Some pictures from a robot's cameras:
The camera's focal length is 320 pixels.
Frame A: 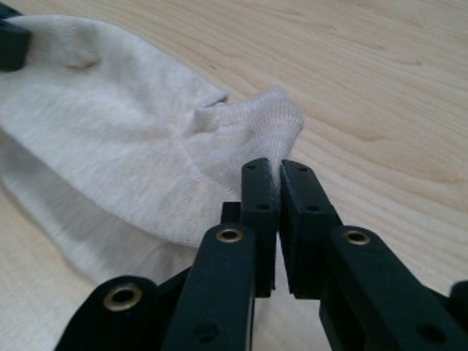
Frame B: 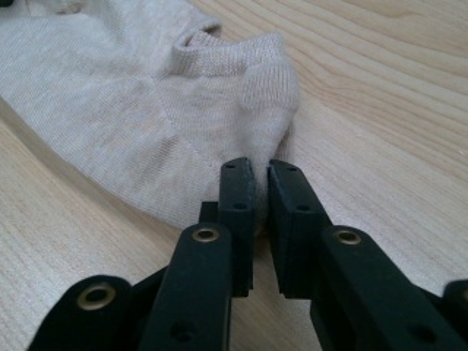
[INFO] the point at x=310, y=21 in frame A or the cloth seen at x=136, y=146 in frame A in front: the cloth seen at x=136, y=146 in frame A
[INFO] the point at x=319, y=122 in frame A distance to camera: 21.1 cm
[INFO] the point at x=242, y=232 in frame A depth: 7.3 cm
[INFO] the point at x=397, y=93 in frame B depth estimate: 14.1 cm
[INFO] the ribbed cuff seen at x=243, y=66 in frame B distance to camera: 12.5 cm
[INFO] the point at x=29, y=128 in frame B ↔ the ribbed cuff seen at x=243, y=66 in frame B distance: 9.1 cm
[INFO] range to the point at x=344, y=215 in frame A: 16.9 cm
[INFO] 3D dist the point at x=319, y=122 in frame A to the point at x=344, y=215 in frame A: 7.1 cm
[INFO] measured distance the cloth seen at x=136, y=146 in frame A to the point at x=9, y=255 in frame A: 8.7 cm
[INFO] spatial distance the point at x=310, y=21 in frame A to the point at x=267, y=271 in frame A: 27.4 cm
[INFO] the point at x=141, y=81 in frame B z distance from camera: 12.4 cm
